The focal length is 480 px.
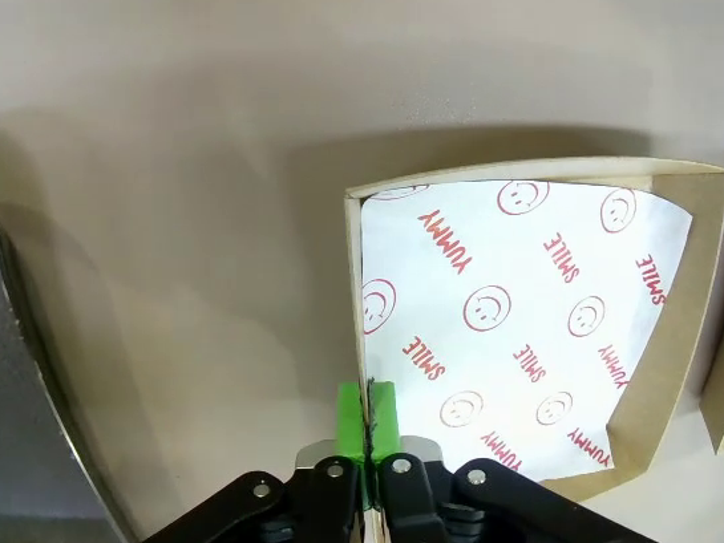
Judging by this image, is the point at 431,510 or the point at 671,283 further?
the point at 671,283

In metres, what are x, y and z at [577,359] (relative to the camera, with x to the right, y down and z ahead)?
(0.082, 0.034, 0.170)

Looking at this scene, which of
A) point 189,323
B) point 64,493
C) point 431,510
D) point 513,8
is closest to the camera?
point 431,510

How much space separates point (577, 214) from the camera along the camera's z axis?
14.6 centimetres

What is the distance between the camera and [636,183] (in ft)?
0.488

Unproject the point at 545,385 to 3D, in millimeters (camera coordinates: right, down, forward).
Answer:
(71, 44, 173)

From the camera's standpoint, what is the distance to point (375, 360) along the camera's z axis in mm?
155

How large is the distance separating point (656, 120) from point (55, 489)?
28.9 cm

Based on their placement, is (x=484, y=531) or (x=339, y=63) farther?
(x=339, y=63)

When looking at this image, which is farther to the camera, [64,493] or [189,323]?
[64,493]

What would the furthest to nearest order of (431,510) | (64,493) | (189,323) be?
1. (64,493)
2. (189,323)
3. (431,510)

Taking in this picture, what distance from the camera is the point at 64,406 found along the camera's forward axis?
15.4 cm

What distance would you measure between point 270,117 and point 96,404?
12.3cm

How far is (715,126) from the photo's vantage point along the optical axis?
147 mm

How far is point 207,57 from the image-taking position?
12.0 centimetres

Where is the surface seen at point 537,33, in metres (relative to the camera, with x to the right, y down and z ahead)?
(0.054, -0.073, 0.128)

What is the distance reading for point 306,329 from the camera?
6.17 inches

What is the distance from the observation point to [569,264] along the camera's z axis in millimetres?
153

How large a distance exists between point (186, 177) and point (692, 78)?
18.0 centimetres

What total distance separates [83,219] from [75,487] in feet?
0.411

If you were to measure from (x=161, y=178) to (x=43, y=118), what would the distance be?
0.044 meters

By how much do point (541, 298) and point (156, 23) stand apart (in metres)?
0.148

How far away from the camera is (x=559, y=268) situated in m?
0.153
